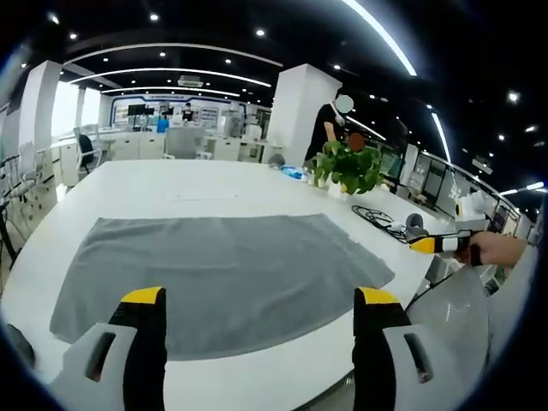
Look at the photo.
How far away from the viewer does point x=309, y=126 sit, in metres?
3.294 metres.

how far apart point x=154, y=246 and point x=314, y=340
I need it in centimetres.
33.5 centimetres or so.

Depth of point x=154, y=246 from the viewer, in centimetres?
Roughly 31.2 centimetres from the viewpoint.

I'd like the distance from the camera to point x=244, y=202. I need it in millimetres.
That's 602 millimetres.

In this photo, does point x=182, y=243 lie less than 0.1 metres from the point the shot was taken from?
no

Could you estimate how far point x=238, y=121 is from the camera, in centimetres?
Roughly 343.0 centimetres from the viewpoint.

